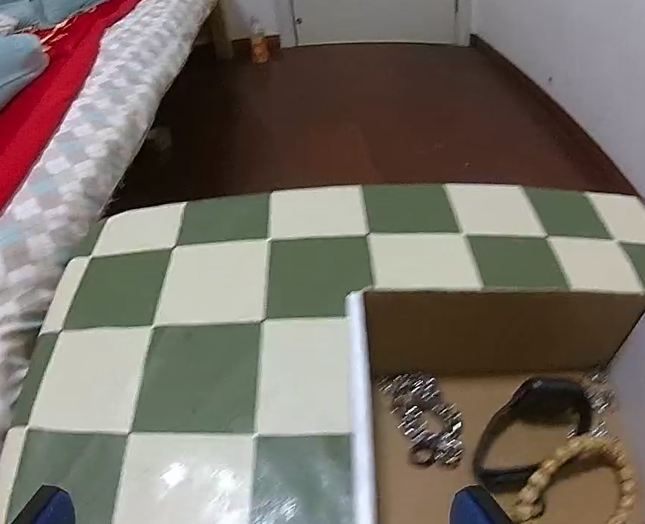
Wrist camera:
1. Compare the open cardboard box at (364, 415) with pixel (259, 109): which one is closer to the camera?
The open cardboard box at (364, 415)
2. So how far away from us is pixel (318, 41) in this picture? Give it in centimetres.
About 206.9 centimetres
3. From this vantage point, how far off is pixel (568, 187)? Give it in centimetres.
About 119.0 centimetres
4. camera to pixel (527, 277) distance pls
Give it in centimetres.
About 31.4 centimetres
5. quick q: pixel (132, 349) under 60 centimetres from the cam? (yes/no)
Yes
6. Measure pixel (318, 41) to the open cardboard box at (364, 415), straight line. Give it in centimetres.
About 222.6 centimetres
